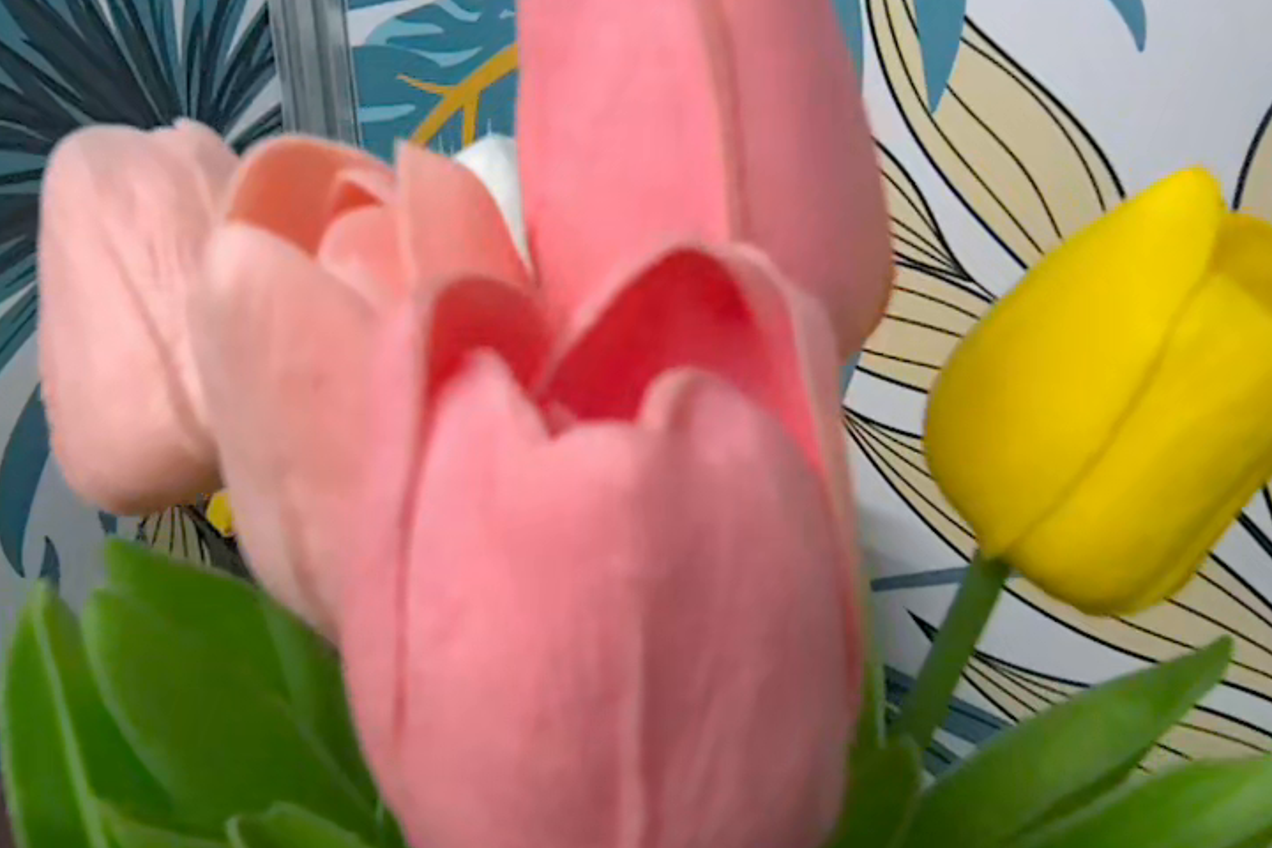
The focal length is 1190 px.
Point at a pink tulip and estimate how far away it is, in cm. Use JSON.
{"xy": [695, 96], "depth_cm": 8.8}
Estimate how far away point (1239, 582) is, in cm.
45.1
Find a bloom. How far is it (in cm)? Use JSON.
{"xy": [1142, 382], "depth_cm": 11.9}
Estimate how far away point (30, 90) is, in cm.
63.3
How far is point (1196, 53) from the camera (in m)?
0.422
